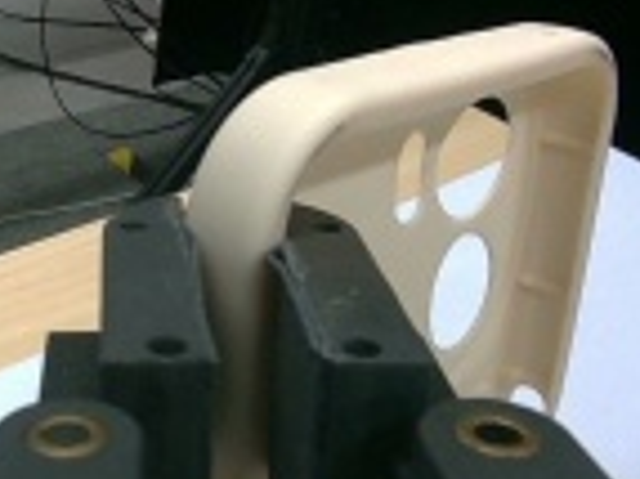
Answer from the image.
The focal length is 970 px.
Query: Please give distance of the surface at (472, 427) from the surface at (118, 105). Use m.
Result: Straight line: 1.993 meters.
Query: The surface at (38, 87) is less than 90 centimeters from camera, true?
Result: No
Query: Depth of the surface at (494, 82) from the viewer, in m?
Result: 0.164 meters, roughly.
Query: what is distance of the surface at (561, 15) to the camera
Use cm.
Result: Around 134.0 centimeters.
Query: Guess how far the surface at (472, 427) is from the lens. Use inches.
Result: The surface at (472, 427) sits about 3.0 inches away.
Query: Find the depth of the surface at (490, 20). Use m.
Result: I'd estimate 1.412 meters.
